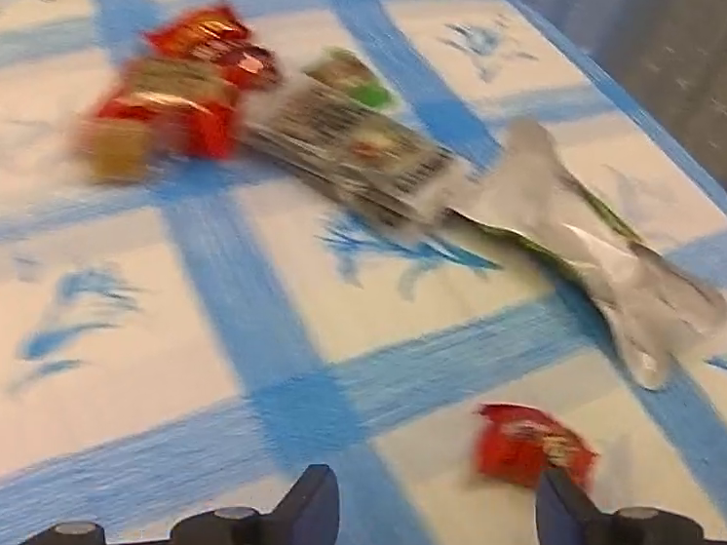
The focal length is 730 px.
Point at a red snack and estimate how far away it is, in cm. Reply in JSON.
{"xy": [523, 438], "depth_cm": 20.6}
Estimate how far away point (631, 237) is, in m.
0.259
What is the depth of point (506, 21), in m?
0.394
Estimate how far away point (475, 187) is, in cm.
28.9
